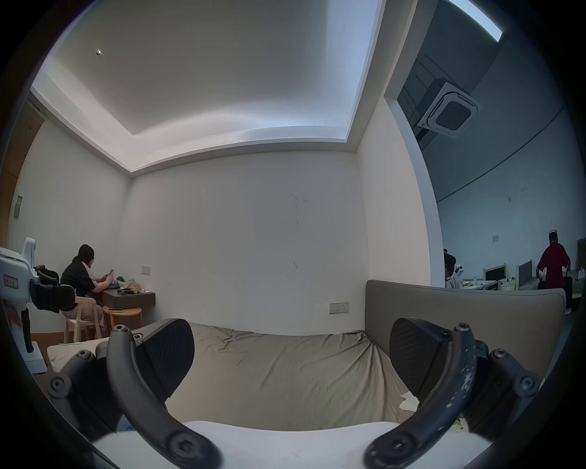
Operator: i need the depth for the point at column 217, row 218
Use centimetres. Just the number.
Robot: 165.7
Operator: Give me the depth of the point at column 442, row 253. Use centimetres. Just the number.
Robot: 67.6
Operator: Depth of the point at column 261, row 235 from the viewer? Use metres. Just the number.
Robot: 1.598
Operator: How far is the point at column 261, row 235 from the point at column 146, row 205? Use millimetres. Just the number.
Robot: 1735
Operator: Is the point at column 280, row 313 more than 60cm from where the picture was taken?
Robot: Yes.
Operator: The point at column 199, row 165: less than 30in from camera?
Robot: No.
